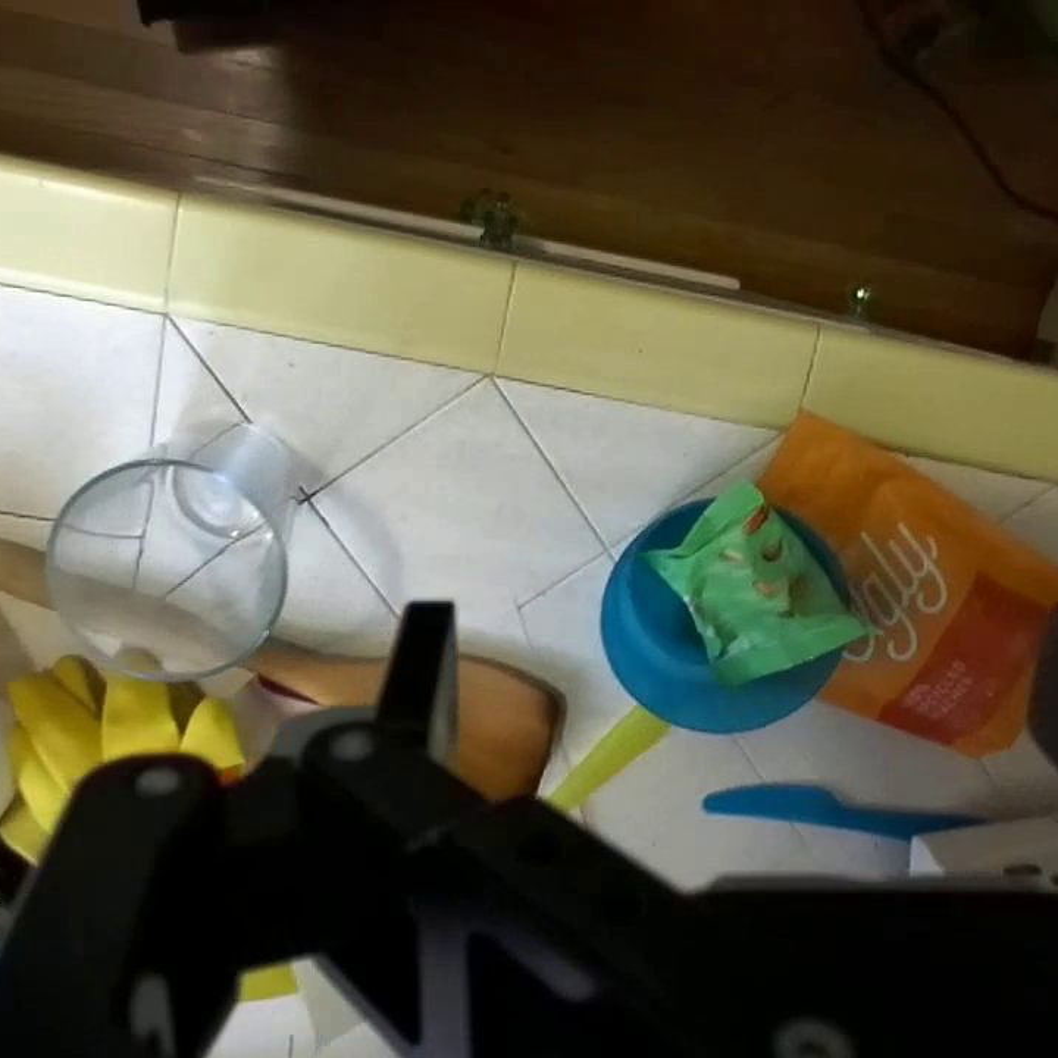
Before the grasp: does the green snack packet fit within a 140 millimetres grip aperture?
Yes
How far apart are the wooden spoon at 507,700 and the blue bowl at 651,637 in real space, point to point (mm)? Leave out the unit.
81
